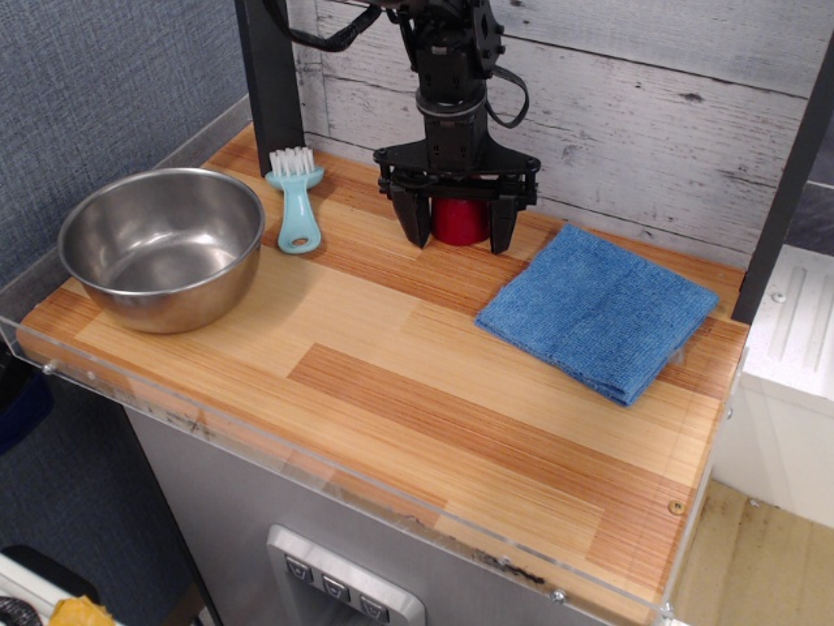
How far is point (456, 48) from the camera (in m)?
0.42
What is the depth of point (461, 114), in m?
0.44
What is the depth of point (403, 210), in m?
0.50
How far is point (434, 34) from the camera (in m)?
0.43
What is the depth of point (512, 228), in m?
0.49
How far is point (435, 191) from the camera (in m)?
0.50
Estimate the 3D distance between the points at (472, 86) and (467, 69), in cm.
1.6
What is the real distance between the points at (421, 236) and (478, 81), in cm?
11.7
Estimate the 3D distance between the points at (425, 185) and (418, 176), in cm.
1.0
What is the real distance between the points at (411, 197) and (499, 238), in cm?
6.2
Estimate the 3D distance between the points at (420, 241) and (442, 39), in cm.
14.2
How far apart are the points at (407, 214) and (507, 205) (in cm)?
6.6
